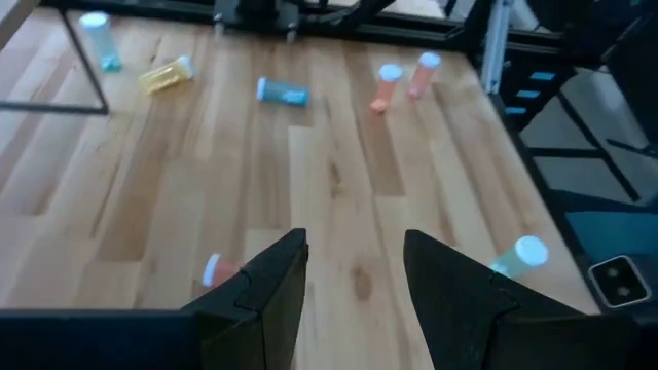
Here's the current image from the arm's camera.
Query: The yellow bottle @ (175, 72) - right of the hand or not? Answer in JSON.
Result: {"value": false}
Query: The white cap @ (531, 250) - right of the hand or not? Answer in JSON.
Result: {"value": true}
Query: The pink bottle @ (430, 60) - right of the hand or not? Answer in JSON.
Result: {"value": true}
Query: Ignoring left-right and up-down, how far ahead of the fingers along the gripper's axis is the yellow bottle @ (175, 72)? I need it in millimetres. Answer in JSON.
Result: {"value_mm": 341}
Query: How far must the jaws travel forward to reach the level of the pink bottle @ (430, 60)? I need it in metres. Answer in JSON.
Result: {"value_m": 0.380}
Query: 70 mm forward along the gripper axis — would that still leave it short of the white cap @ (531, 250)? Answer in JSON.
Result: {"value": true}
